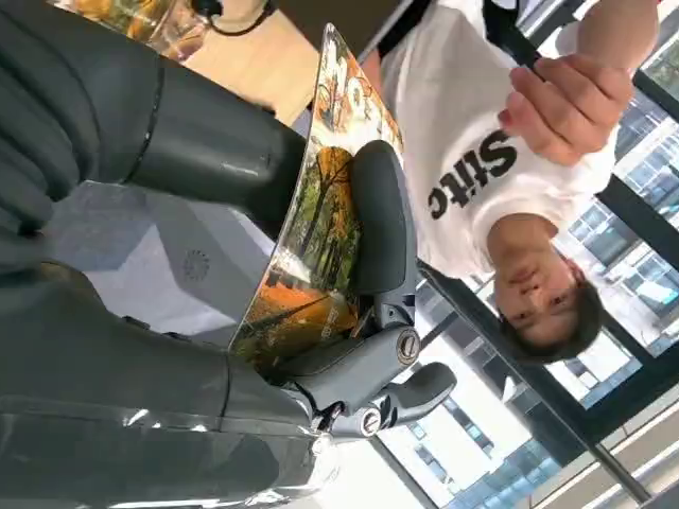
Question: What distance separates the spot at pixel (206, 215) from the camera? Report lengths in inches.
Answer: Around 55.5 in.

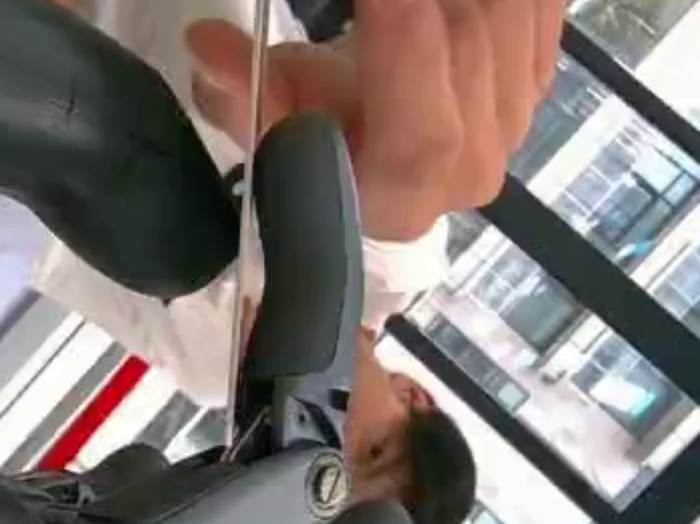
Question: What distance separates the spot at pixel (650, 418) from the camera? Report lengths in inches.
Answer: Around 134.0 in.

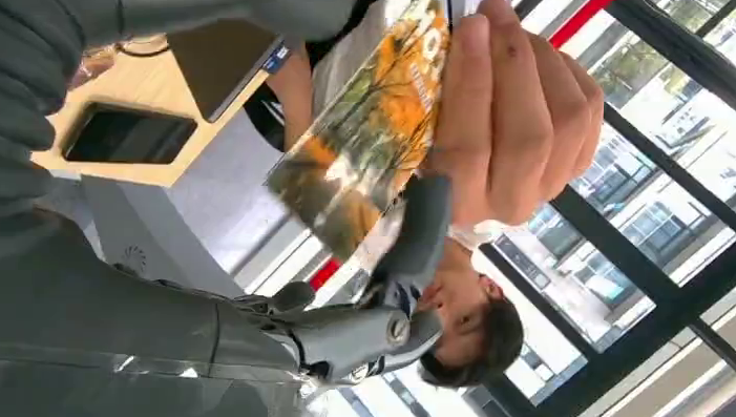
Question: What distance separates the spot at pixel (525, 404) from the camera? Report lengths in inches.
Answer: Around 128.7 in.

